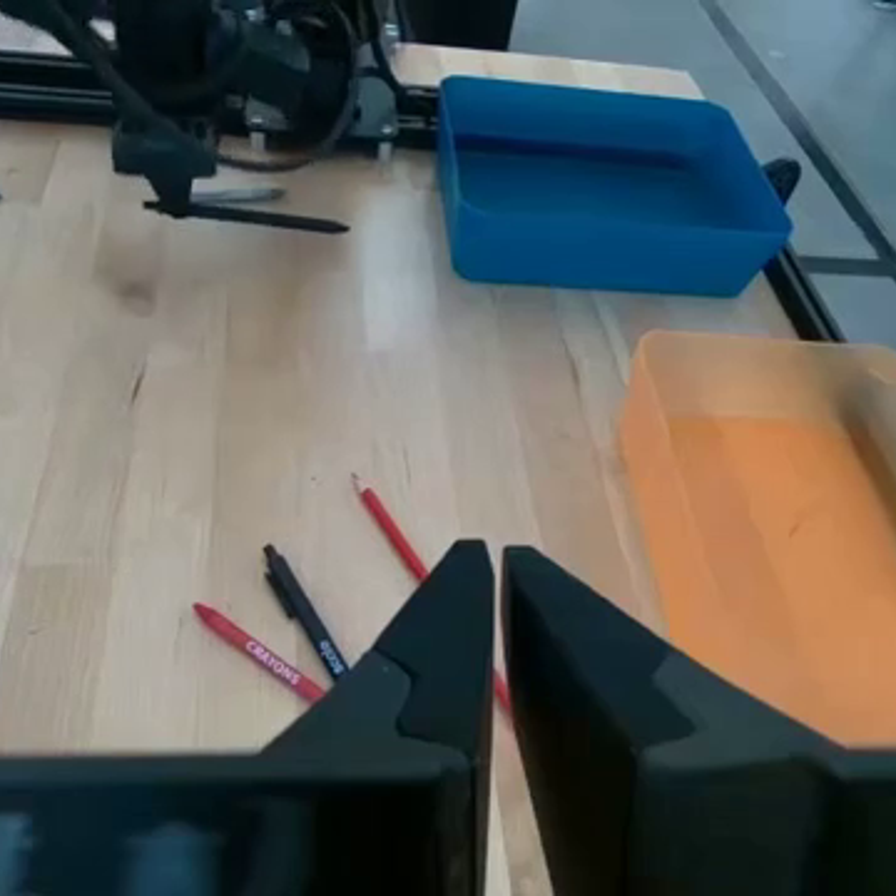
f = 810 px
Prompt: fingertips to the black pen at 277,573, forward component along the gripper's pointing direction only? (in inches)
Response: Roughly 11.1 inches.

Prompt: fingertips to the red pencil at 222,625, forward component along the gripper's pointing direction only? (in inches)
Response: Roughly 10.0 inches.

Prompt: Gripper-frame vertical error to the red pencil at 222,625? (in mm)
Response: Down 175 millimetres.

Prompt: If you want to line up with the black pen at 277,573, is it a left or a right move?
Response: Left.

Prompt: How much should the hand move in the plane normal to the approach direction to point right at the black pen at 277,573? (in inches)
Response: Left 3.6 inches, down 6.3 inches.

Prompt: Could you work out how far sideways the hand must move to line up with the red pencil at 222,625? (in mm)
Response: Left 116 millimetres.

